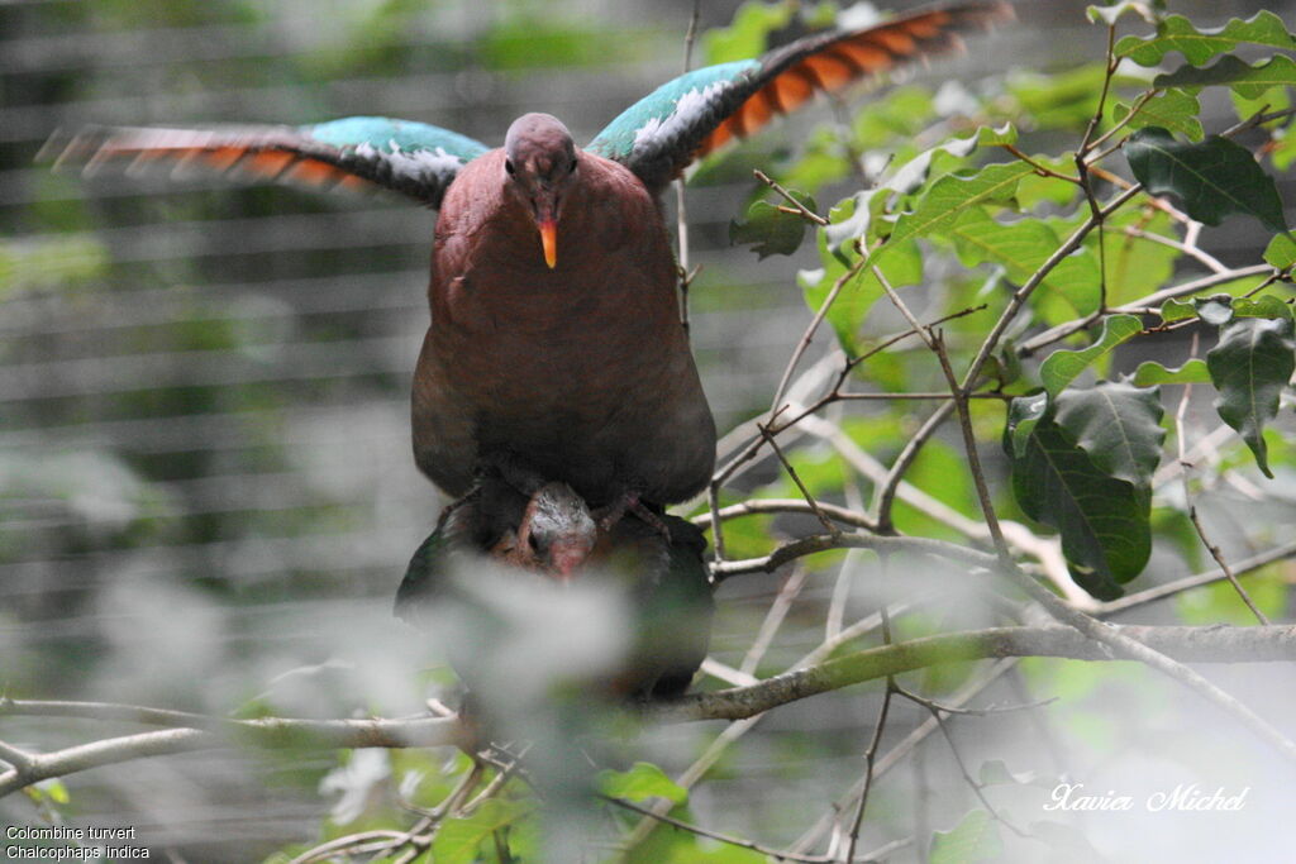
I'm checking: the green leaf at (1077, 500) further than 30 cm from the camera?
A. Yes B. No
A
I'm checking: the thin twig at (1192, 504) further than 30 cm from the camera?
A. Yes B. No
A
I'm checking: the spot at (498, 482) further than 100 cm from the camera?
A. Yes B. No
B
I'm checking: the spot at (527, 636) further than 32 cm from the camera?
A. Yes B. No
A
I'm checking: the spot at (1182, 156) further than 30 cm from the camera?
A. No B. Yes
B
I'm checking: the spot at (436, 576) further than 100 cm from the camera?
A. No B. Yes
A
